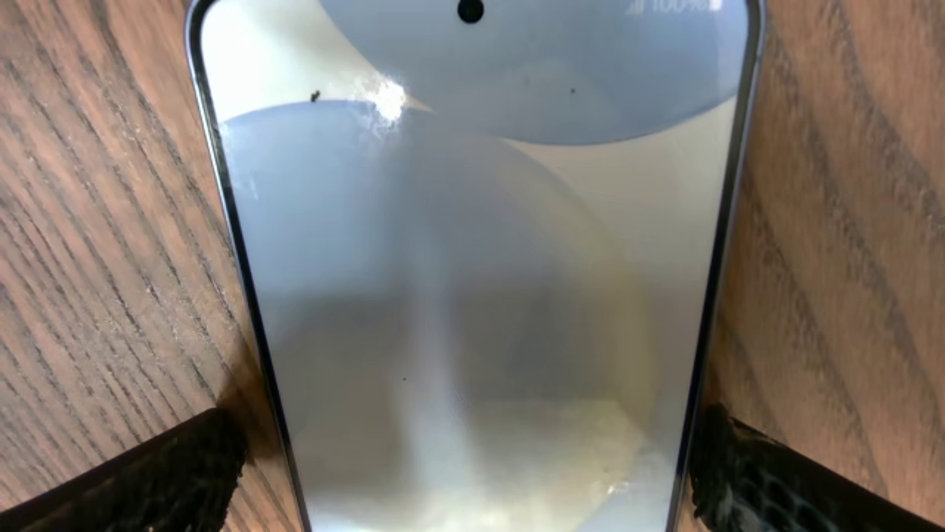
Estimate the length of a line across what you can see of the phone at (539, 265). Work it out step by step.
Real size ≈ 8.2 cm
Endpoints: (241, 265), (719, 265)
Size in the image = 719 - 241 = 478 px
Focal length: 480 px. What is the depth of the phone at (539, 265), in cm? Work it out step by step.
Distance from the camera = focal length * real size / size in the image = 480 * 8.2 / 478 = 8.2 cm
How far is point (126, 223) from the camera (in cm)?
8.0
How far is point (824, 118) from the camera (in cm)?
7.4
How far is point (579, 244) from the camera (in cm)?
7.8
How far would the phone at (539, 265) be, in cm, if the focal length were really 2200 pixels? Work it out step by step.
Distance from the camera = focal length * real size / size in the image = 2200 * 8.2 / 478 = 37.7 cm
